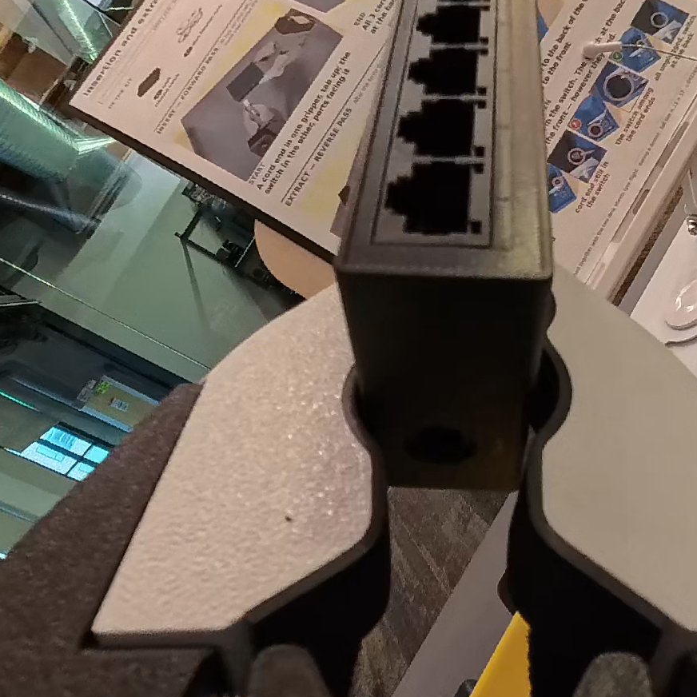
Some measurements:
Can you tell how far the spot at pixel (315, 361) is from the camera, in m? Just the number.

0.101

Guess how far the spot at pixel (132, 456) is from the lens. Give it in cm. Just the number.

8.8

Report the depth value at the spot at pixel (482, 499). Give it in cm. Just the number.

215.0

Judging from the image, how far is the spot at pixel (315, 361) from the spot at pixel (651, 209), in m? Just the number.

0.351

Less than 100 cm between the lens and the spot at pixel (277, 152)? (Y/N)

Y

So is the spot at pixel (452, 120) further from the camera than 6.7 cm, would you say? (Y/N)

Y

